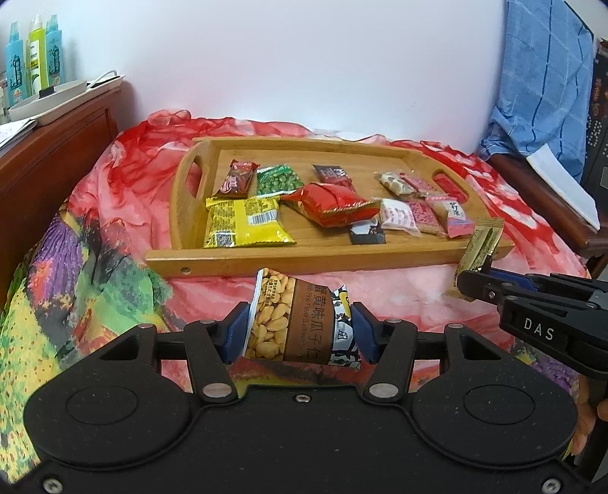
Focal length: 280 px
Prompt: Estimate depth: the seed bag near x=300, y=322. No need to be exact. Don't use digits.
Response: Fourteen centimetres

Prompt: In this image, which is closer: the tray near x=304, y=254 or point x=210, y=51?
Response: The tray near x=304, y=254

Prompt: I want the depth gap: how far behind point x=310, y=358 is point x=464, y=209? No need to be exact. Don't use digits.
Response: Twenty centimetres

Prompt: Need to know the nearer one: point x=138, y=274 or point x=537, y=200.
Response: Point x=138, y=274

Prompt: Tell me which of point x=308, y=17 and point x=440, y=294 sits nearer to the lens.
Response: Point x=440, y=294

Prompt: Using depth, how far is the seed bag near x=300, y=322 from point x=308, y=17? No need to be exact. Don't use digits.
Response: Sixty-three centimetres

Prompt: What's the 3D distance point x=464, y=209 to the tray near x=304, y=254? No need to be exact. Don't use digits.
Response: Twenty-four centimetres

